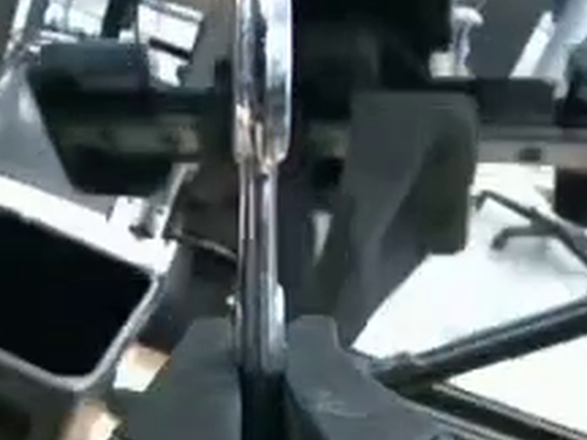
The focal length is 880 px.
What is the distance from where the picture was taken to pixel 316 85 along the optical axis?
0.244 m

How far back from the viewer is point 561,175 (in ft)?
0.849

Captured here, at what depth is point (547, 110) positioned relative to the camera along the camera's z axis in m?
0.242

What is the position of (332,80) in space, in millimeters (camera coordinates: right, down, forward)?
(10, -38, 243)

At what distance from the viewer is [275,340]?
9.5cm

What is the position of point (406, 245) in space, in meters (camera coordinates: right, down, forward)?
(0.029, 0.007, 0.244)

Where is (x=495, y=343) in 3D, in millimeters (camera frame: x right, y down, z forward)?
(147, 91, 677)

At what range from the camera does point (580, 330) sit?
0.668 meters

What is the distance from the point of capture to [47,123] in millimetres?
265

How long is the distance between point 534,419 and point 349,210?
60.5cm

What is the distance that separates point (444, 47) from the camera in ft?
0.837

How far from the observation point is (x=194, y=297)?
0.664m

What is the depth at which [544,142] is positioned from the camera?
244 millimetres
